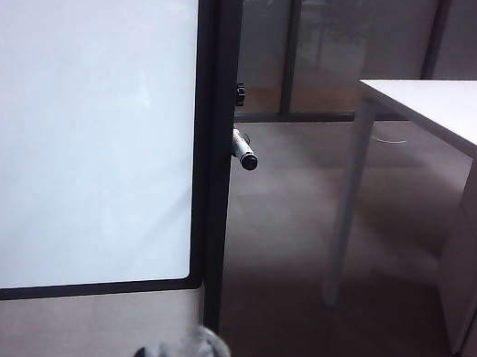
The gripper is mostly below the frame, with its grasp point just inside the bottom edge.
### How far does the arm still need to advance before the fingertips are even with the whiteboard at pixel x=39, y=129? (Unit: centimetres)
The remaining forward travel before the fingers are even with the whiteboard at pixel x=39, y=129 is 31.2cm.

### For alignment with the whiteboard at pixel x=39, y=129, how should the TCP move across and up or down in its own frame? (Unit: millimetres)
Aligning the claw with the whiteboard at pixel x=39, y=129 in the gripper frame takes 145mm to the left and 79mm down.

